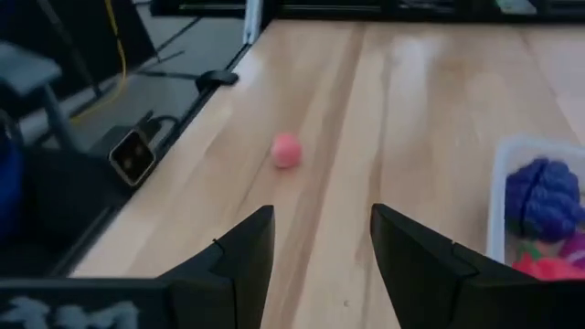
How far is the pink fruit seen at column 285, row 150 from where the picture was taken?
From where the picture was taken, the pink fruit seen at column 285, row 150 is about 11.4 in away.

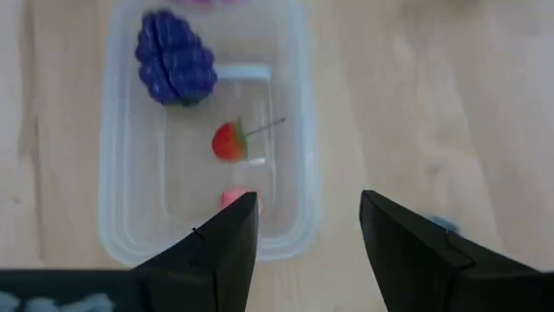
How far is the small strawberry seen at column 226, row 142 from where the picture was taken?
From where the picture was taken, the small strawberry seen at column 226, row 142 is about 8.5 in away.

